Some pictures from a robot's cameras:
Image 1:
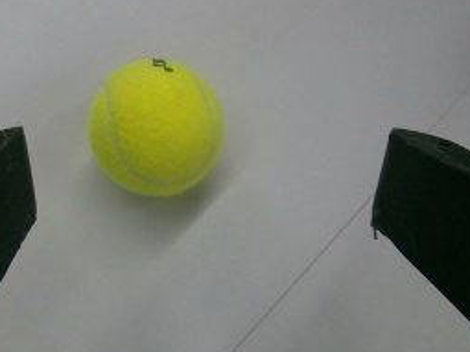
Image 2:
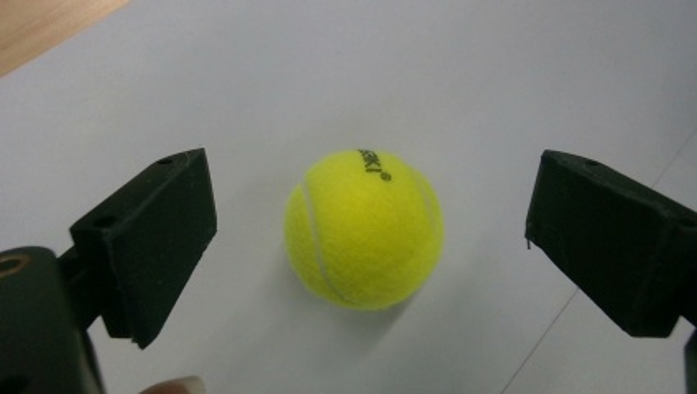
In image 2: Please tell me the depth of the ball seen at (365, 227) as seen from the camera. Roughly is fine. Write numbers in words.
five inches
